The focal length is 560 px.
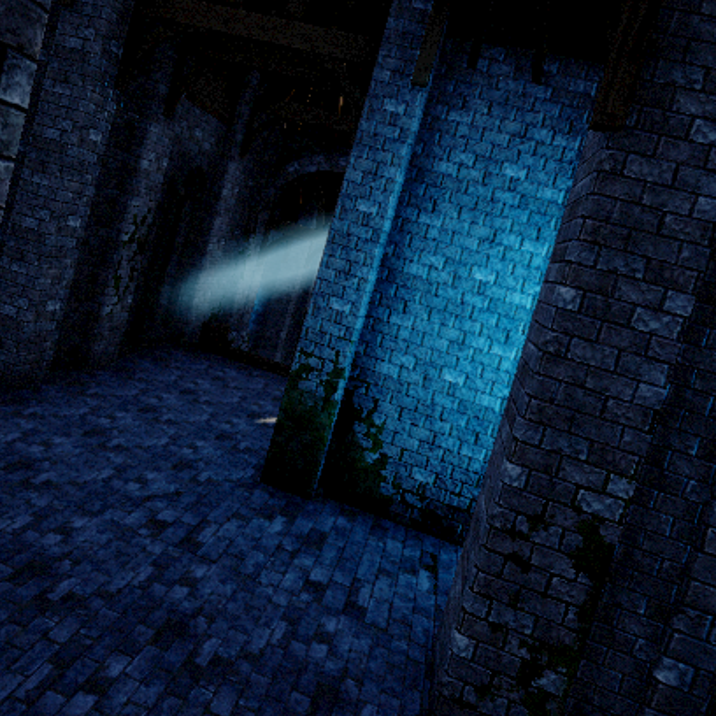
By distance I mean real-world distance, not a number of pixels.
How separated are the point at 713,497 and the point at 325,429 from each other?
4.93 metres

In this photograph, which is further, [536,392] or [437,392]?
[437,392]

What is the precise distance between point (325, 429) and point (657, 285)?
17.1 ft

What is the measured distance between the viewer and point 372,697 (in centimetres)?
549

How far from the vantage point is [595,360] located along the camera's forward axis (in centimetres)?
464

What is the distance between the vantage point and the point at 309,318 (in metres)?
8.31

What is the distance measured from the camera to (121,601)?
18.6 feet

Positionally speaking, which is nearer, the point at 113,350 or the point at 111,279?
the point at 111,279

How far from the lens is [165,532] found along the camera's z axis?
22.7ft

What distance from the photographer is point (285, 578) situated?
22.2ft

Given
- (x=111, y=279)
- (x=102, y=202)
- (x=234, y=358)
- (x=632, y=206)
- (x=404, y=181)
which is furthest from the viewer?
(x=234, y=358)

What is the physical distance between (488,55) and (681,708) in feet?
25.3

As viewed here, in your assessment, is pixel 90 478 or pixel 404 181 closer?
pixel 90 478

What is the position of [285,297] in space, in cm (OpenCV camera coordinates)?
(-312, -270, 2382)

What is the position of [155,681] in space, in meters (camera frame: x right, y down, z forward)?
(-1.64, 2.56, 4.95)

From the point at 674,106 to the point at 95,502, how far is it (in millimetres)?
7343

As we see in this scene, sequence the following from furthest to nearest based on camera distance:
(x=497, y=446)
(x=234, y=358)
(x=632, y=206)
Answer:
(x=234, y=358) > (x=497, y=446) > (x=632, y=206)

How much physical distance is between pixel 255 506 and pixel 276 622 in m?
2.28

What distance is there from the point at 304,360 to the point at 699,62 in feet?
19.6

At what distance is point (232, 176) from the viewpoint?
1441 cm

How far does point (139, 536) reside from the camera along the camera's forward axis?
22.0 ft

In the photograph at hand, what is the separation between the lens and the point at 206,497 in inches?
314

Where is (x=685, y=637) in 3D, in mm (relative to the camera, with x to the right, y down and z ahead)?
(2833, 2369, 5295)
